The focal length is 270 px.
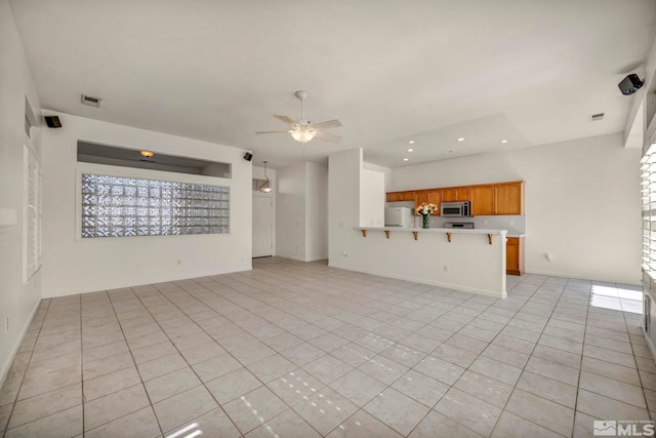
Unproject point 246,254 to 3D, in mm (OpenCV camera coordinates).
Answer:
(-1950, 858, 6391)

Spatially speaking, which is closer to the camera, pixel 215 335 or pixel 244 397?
pixel 244 397

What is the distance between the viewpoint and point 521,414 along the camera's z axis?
1.66 metres

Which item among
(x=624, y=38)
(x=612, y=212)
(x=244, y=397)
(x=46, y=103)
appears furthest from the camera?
(x=612, y=212)

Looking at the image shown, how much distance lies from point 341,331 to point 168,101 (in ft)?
12.6

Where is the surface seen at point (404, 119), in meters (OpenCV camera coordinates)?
(1.27, -1.65, 4.43)

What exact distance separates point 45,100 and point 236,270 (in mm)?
4184

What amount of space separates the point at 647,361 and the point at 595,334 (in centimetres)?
54

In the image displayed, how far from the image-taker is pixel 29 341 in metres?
2.65

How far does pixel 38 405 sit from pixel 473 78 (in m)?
4.78

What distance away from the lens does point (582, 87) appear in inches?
132

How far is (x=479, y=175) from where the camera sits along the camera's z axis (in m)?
6.80

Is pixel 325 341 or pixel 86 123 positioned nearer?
pixel 325 341

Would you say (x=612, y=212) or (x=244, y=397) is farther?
(x=612, y=212)

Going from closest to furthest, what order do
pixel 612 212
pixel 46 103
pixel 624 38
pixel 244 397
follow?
pixel 244 397 → pixel 624 38 → pixel 46 103 → pixel 612 212

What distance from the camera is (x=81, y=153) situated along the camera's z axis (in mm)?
4598

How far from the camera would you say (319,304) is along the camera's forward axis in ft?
12.5

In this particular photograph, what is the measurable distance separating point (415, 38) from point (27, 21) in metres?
3.41

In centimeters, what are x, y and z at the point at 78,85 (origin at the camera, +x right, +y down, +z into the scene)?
(-315, -168, 337)

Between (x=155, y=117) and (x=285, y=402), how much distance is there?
4.62m

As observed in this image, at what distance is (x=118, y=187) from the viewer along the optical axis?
4.72 meters

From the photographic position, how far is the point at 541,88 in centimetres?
337

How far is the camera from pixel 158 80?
3.23 meters
